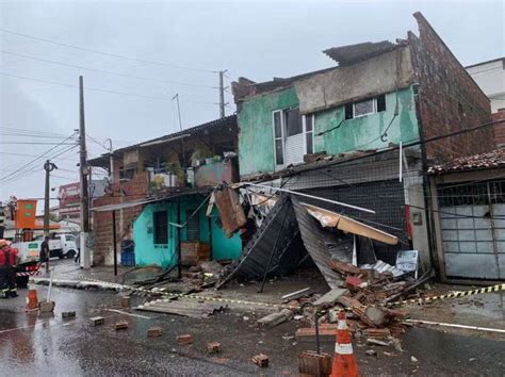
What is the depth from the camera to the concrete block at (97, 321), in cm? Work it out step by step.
Edge pixels: (90, 321), (104, 318)
Actual size parallel to the image plane ≈ 31.2 cm
Size in the image = √((104 - 90)² + (321 - 318)²) = 14 px
Focal length ≈ 410 px
Distance from the camera = focal length · actual size / size in the image = 410 · 31.2 / 14 = 913.7 cm
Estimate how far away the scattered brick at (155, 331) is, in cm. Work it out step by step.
Edge pixels: (147, 332), (163, 331)
Actual size parallel to the image plane ≈ 29.3 cm
Size in the image = √((163 - 147)² + (332 - 331)²) = 16 px
Distance from the camera = focal length · actual size / size in the image = 410 · 29.3 / 16 = 750.8 cm
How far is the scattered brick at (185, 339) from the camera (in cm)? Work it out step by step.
Edge pixels: (176, 340), (192, 337)
Actual size parallel to the image plane ≈ 27.8 cm
Size in the image = √((192 - 176)² + (340 - 337)²) = 16 px
Distance from the camera = focal length · actual size / size in the image = 410 · 27.8 / 16 = 712.4 cm
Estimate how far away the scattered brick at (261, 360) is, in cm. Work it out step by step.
Edge pixels: (252, 360), (269, 360)
Actual size parallel to the image plane ≈ 23.5 cm
Size in the image = 269 - 252 = 17 px
Distance from the camera = focal length · actual size / size in the image = 410 · 23.5 / 17 = 566.8 cm
